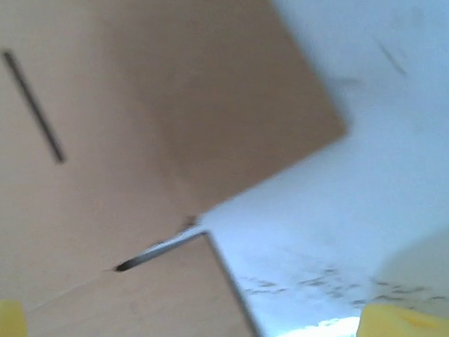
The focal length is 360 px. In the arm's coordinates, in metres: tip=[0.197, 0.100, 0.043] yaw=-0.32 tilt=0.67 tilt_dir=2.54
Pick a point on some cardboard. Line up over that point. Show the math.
Cardboard: at (178, 94)
Spot straight below the gripper: (253, 270)
Error right in the image ≈ -0.029 m
Error up in the image ≈ 0.056 m
Image right, in the arm's axes = (cos(yaw), sin(yaw)) = (cos(-0.32), sin(-0.32)) = (0.949, -0.315)
Image up, in the arm's axes = (-sin(yaw), cos(yaw)) = (0.315, 0.949)
Move = error right × image right + error up × image up = -0.029 × (0.949, -0.315) + 0.056 × (0.315, 0.949) = (-0.010, 0.062) m
New position = tip + move = (0.197, 0.100) + (-0.010, 0.062) = (0.187, 0.162) m
Length of the move = √((-0.010)² + 0.062²) = 0.063 m
Lined up to begin with (within 0.02 m)? 0.063 ≥ 0.02, so no
